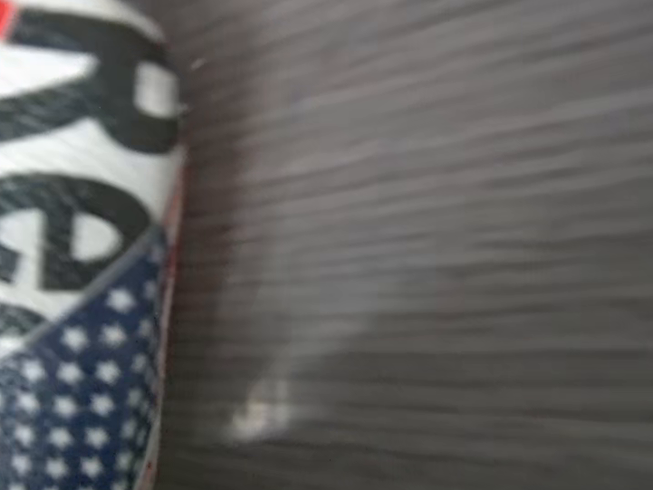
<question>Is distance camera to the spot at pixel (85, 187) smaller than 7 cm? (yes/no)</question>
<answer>Yes.</answer>
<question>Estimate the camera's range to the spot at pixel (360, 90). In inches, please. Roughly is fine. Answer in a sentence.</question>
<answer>The spot at pixel (360, 90) appears at a camera distance of 3 in.</answer>
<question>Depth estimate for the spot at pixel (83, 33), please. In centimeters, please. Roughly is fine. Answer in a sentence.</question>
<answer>The estimated depth of the spot at pixel (83, 33) from the camera is 6 cm.</answer>
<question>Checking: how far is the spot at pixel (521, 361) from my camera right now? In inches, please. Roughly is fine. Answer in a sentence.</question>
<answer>The spot at pixel (521, 361) sits 3 in from the camera.</answer>
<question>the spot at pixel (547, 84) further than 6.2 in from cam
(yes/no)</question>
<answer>No.</answer>
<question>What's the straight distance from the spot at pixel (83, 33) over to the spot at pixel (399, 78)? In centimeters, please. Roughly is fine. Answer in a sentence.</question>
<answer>The real-world distance between the spot at pixel (83, 33) and the spot at pixel (399, 78) is approximately 3 cm.</answer>
